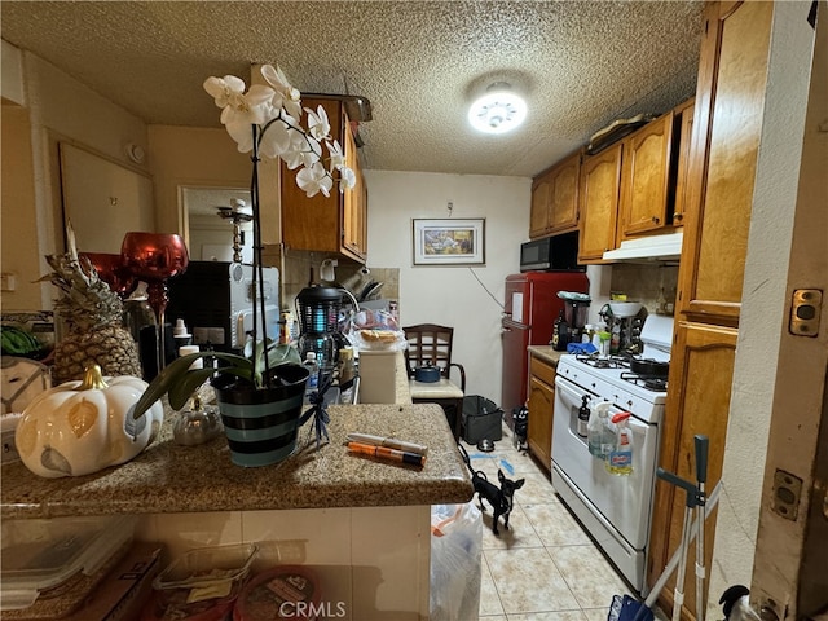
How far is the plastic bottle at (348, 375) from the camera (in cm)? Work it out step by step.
Edges: (349, 346), (349, 402)
True size ≈ 21.0 cm
Size in the image = 402 − 346 = 56 px
Focal length ≈ 320 px
Distance = focal length × true size ÷ size in the image = 320 × 21.0 ÷ 56 = 120.0 cm
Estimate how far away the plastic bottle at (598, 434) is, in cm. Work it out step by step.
Edges: (602, 400), (602, 460)
True size ≈ 27.2 cm
Size in the image = 460 − 400 = 60 px
Distance = focal length × true size ÷ size in the image = 320 × 27.2 ÷ 60 = 145.1 cm
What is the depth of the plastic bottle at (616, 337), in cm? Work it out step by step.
Edges: (616, 323), (614, 354)
True size ≈ 21.1 cm
Size in the image = √((616 − 614)² + (354 − 323)²) = 31 px
Distance = focal length × true size ÷ size in the image = 320 × 21.1 ÷ 31 = 217.8 cm
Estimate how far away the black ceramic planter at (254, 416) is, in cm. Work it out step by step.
Edges: (271, 368), (271, 464)
True size ≈ 13.6 cm
Size in the image = 464 − 368 = 96 px
Distance = focal length × true size ÷ size in the image = 320 × 13.6 ÷ 96 = 45.3 cm
